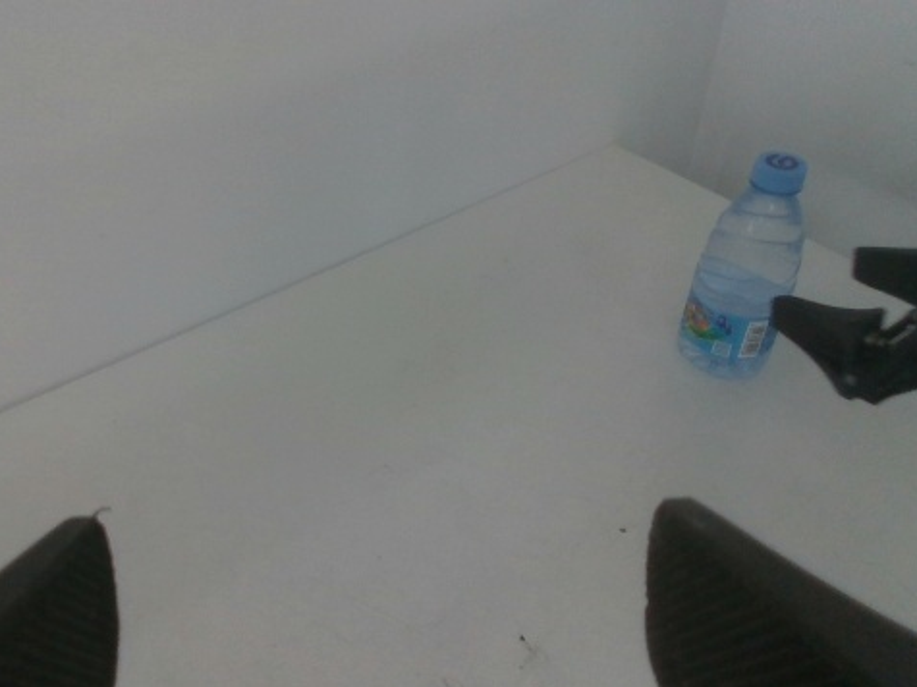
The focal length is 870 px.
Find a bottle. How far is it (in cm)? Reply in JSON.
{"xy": [753, 247], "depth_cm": 56.1}
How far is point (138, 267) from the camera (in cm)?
65.7
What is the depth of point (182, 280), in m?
0.69
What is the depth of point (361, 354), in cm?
68.6
